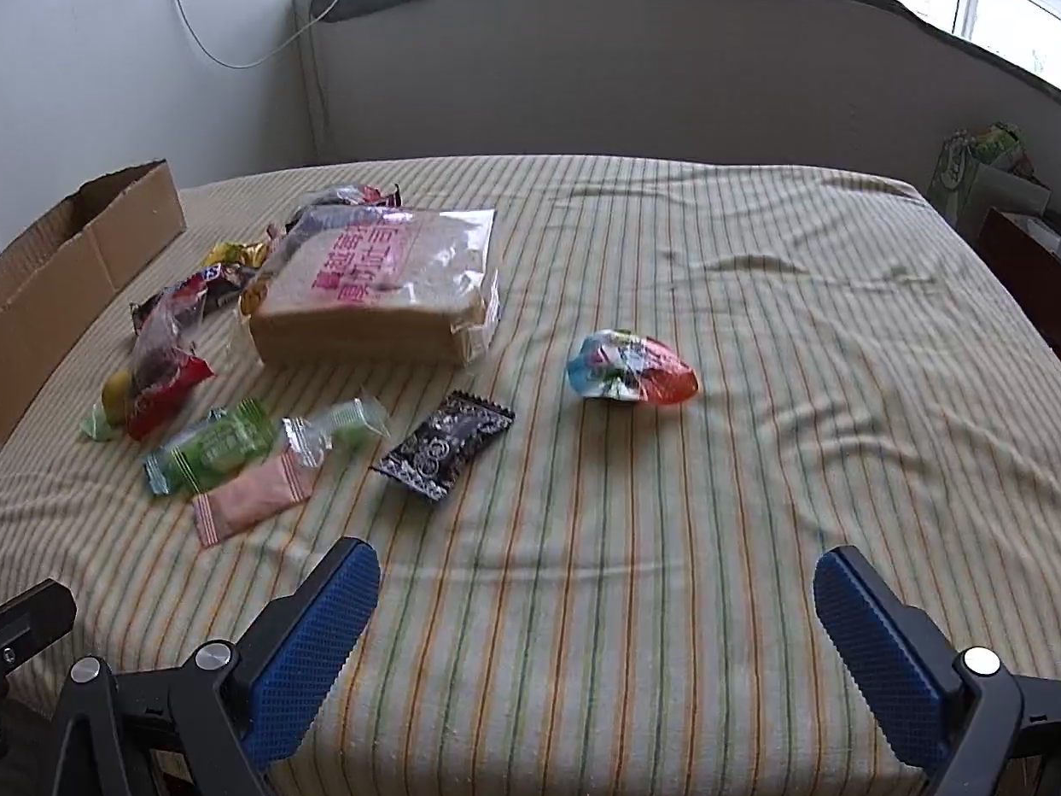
Q1. The black sachet located at (444, 445) is fixed in place; which horizontal direction should the pink sachet located at (252, 495) be shifted to reach it?
A1. right

Q2. To bring the bread bag located at (386, 283) to the colourful wrapped sweet, should the robot move it toward the left or the right side of the image?
A2. right

Q3. From the pink sachet located at (252, 495), is the bread bag located at (386, 283) down or up in the frame?
A3. up

Q4. In the image, to move the colourful wrapped sweet to the pink sachet located at (252, 495), is the direction down or up?
A4. down

Q5. Image-space vertical direction of the black sachet located at (444, 445) relative to the bread bag located at (386, 283): up or down?
A5. down

